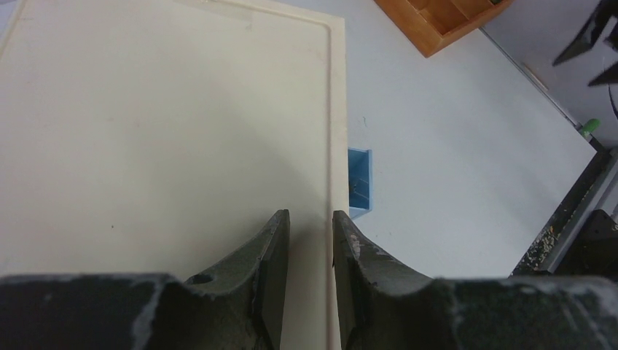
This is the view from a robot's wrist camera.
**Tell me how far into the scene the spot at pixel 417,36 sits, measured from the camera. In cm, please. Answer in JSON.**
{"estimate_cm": 55}

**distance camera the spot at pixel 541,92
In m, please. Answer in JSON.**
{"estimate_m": 0.61}

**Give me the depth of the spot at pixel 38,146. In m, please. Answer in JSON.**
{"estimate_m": 0.14}

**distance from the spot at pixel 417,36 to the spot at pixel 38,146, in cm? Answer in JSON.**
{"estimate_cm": 56}

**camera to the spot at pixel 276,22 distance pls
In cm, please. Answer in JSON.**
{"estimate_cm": 19}

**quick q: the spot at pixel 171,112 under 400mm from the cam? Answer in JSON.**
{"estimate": true}

